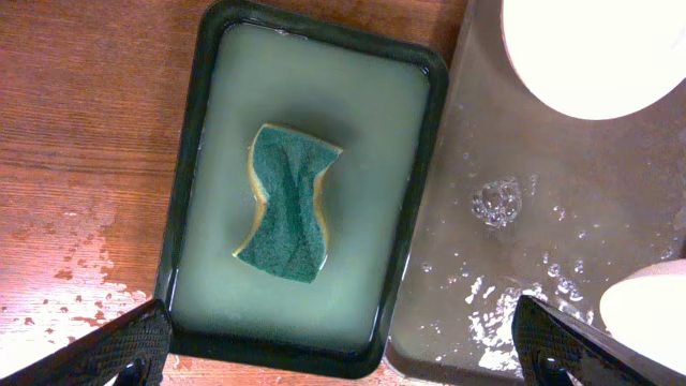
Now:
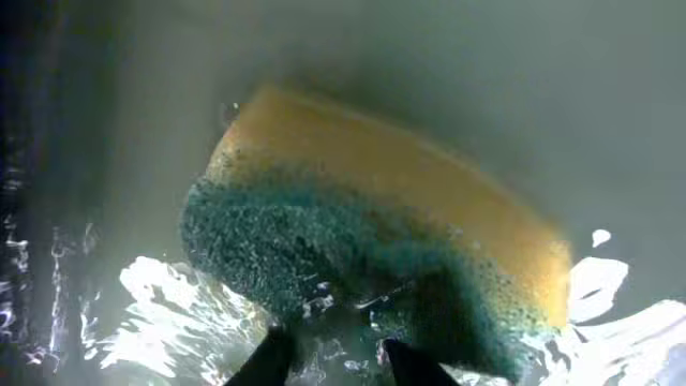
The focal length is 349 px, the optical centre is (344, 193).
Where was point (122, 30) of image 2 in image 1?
[206, 113]
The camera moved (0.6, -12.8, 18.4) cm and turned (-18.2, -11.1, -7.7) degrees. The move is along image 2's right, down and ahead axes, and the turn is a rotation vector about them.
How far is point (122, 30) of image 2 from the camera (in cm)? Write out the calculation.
In image 1: (206, 113)
Lens distortion: small
Corrected for the turn = (206, 113) rotated by (18.2, 11.1, 7.7) degrees = (287, -25)
Disparity in x = 287 - 122 = 165 px
Pixels from centre = 287 - 344 = -57 px
Depth = (focal length * move right - pixels from centre * move ahead) / disparity = (349 * 0.6 - (-57) * 18.4) / 165 = (209.4 - (-1048.8)) / 165 = 1258.2 / 165 = 7.6 cm
